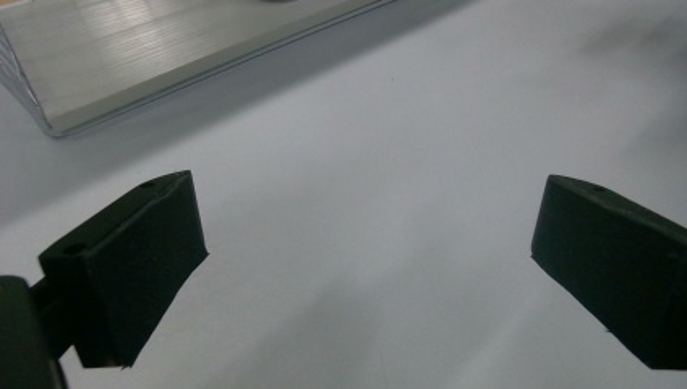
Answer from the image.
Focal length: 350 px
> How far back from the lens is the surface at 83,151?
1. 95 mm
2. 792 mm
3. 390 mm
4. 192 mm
4
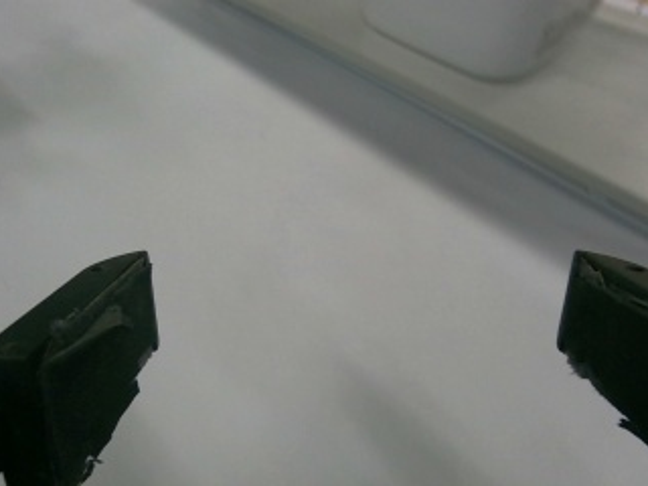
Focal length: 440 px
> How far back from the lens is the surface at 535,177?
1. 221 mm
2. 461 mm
1
